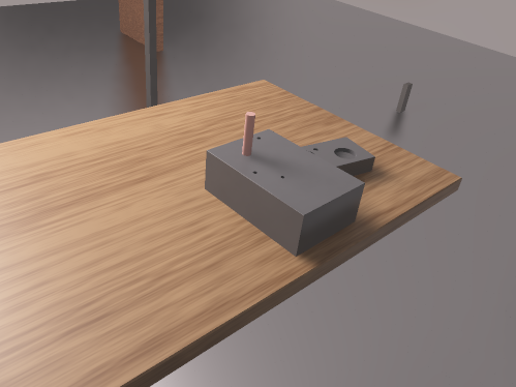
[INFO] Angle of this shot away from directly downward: 56°
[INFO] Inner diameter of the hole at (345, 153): 1.6 inches
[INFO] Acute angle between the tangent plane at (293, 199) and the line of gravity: 90°
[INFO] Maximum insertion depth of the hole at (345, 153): 0.3 inches
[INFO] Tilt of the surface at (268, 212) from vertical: 0°
